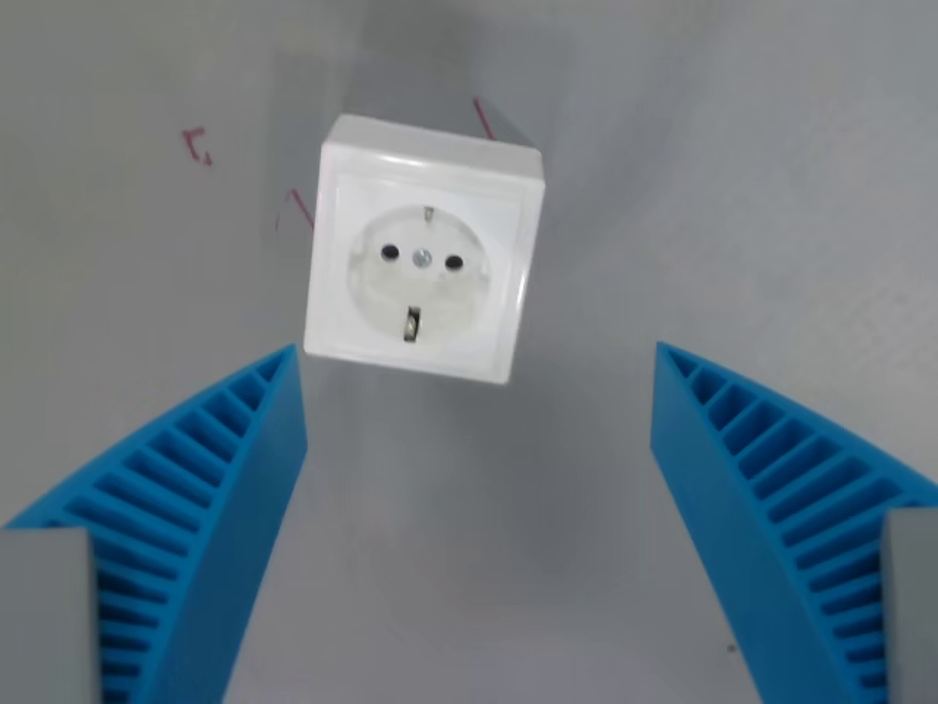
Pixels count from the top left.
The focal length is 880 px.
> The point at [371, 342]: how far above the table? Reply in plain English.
Its height is 1.9 inches.
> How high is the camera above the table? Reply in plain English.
It's 11.1 inches up.
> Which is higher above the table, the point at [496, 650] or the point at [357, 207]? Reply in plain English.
It's the point at [357, 207].
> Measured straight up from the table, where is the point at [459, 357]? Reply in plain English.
It's 1.9 inches up.
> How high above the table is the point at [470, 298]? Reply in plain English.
It's 1.6 inches up.
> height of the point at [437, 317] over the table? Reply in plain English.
It's 1.6 inches up.
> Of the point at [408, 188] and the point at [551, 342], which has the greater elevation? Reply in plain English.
The point at [408, 188] is higher.
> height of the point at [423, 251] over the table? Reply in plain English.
It's 1.3 inches up.
